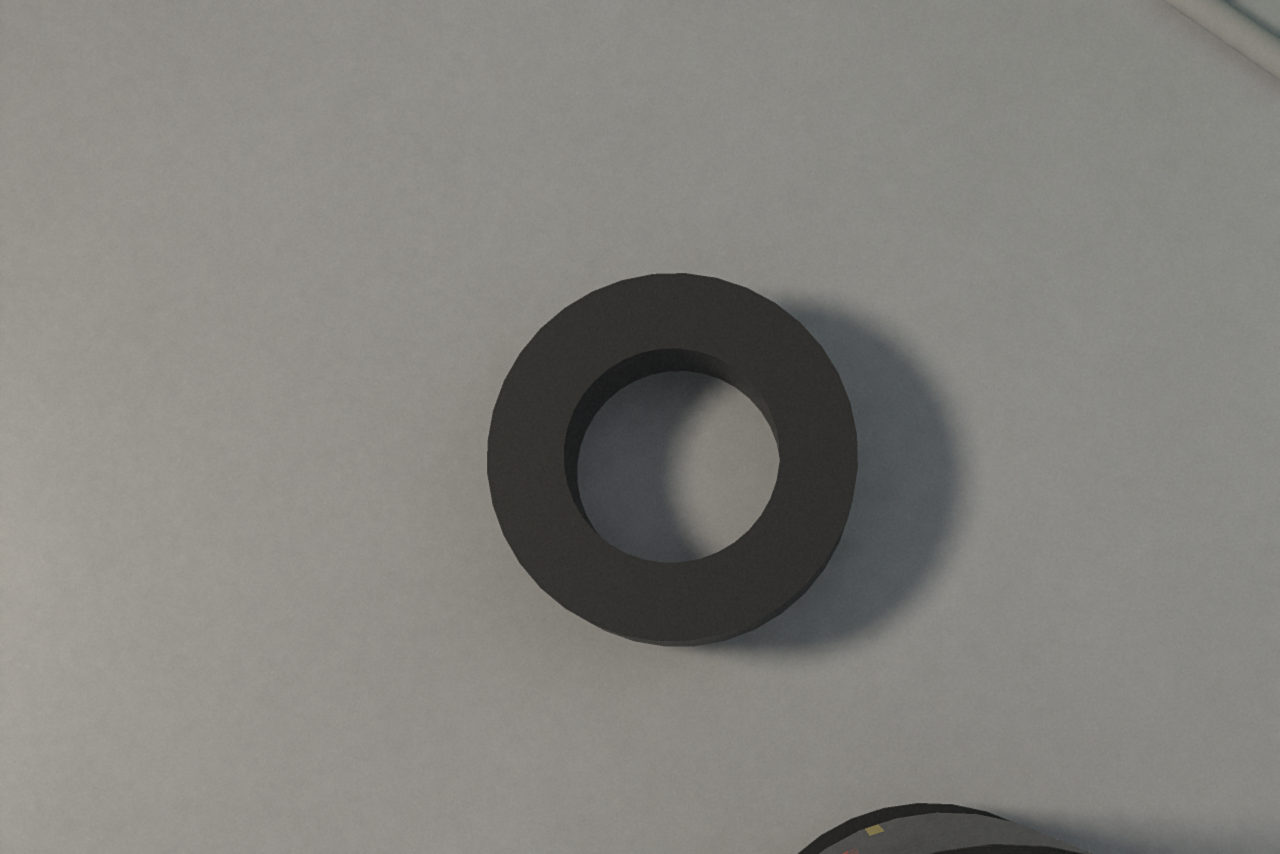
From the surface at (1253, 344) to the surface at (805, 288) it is 2.8 in.
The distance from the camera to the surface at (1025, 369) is 12.3 in.
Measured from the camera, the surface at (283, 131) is 12.9 in away.
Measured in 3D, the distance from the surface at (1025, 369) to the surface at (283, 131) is 5.0 in.
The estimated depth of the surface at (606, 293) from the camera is 11.8 in.
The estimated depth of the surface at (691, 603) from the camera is 11.5 in.
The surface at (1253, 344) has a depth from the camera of 12.2 in.
